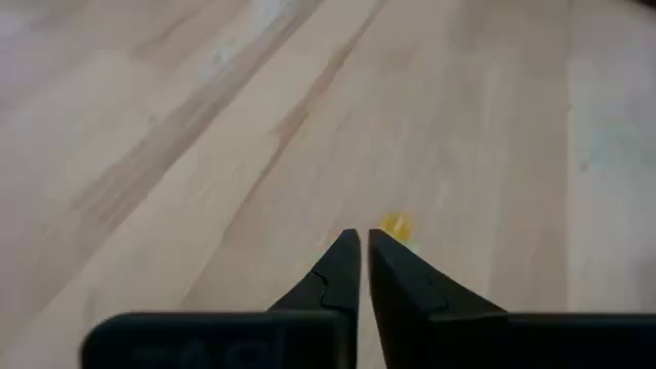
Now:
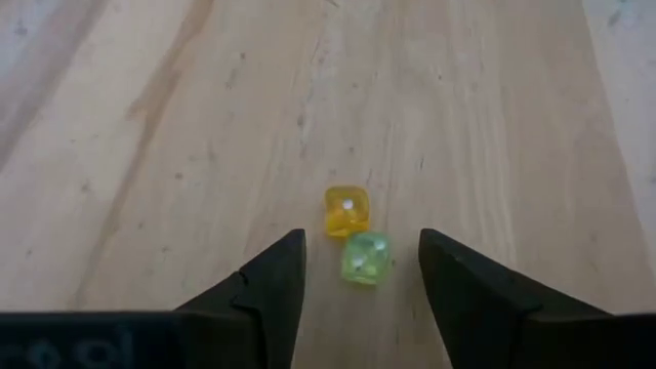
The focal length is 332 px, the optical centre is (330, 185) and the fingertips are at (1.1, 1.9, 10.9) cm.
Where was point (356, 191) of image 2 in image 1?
[404, 217]
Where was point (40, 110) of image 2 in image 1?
[214, 119]
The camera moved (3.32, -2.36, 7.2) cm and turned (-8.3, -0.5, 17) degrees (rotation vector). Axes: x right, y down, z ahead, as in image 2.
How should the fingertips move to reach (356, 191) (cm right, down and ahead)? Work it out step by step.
Same point in image 1: (404, 217)
Lens distortion: small
Corrected for the turn = (404, 217) rotated by (8.3, 0.5, -17) degrees = (406, 146)
Parallax in x = 406 − 356 = 50 px
Pixels from centre = 406 − 330 = 76 px
Depth = (focal length × move right − pixels from centre × move ahead) ÷ parallax = (332 × 3.32 − 76 × 7.2) ÷ 50 = (1102.24 − 547.2) ÷ 50 = 555.04 ÷ 50 = 11.1 cm
Right of the camera = (x − centre x) × depth ÷ focal length = (356 − 330) × 11.1 ÷ 332 = 0.9 cm
Down from the camera = (y − centre y) × depth ÷ focal length = (191 − 185) × 11.1 ÷ 332 = 0.2 cm
From the fingertips = (right, down, depth) − fingertips = (0.9, 0.2, 11.1) − (1.1, 1.9, 10.9) = (-0.2, -1.7, 0.2) cm
Would closing now pinch that exact spot? maybe
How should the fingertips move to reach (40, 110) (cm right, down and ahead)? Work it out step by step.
Same point in image 1: (214, 119)
Lens distortion: small
Corrected for the turn = (214, 119) rotated by (8.3, 0.5, -17) degrees = (192, 106)
Parallax in x = 192 − 40 = 152 px
Pixels from centre = 192 − 330 = -138 px
Depth = (focal length × move right − pixels from centre × move ahead) ÷ parallax = (332 × 3.32 − (-138) × 7.2) ÷ 152 = (1102.24 − (-993.6)) ÷ 152 = 2095.84 ÷ 152 = 13.8 cm
Right of the camera ≈ -12.2 cm
Down from the camera ≈ -3.2 cm
From the fingertips = (right, down, depth) − fingertips = (-12.2, -3.2, 13.8) − (1.1, 1.9, 10.9) = (-13.3, -5.1, 2.9) cm
Would closing now pinch that exact spot? no
